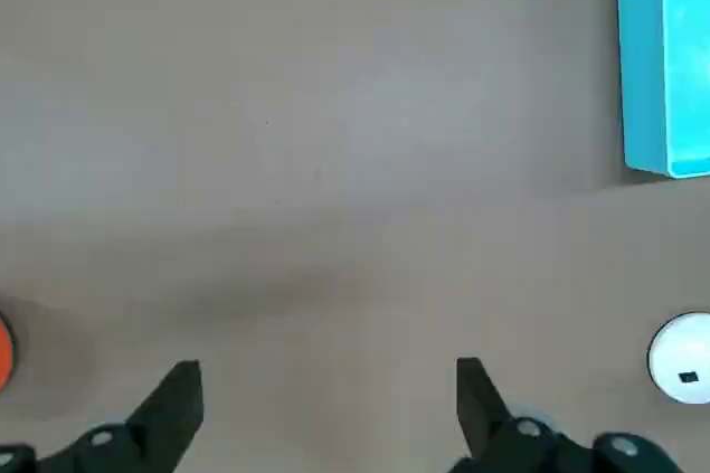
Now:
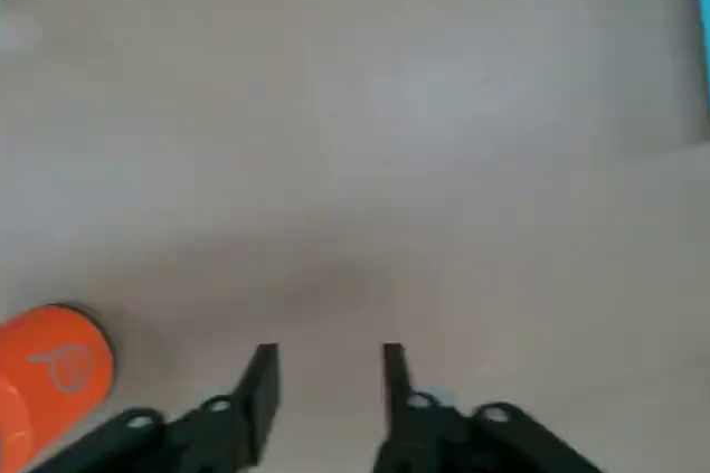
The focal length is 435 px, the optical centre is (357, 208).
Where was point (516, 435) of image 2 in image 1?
on the gripper
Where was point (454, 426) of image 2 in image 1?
on the gripper
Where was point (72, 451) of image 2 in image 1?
on the gripper
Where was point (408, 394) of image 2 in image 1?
on the gripper
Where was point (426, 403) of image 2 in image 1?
on the gripper
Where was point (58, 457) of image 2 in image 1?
on the gripper
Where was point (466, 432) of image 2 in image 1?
on the gripper
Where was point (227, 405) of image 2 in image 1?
on the gripper
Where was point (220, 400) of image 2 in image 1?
on the gripper
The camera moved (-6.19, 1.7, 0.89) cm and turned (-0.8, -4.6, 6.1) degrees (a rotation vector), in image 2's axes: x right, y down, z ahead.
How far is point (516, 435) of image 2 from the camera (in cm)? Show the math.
Match in image 1: it moves with the camera, so can't triangulate
Depth by eye ≈ 9.2 cm
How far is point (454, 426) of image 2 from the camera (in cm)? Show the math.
Match in image 1: it moves with the camera, so can't triangulate
Depth by eye ≈ 10.0 cm
